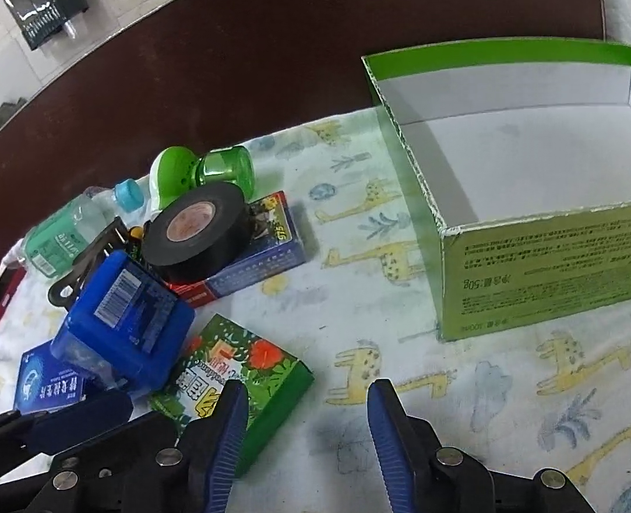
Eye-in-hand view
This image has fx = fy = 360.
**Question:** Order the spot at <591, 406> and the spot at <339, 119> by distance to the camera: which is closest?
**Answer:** spot at <591, 406>

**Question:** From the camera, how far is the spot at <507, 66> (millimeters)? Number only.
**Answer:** 239

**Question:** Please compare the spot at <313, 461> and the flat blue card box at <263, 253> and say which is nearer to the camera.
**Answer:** spot at <313, 461>

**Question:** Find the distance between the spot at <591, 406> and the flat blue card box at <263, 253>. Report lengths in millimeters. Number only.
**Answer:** 186

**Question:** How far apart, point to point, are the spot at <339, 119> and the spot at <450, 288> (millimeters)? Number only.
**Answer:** 214

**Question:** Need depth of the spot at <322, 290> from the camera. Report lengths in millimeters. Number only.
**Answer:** 195

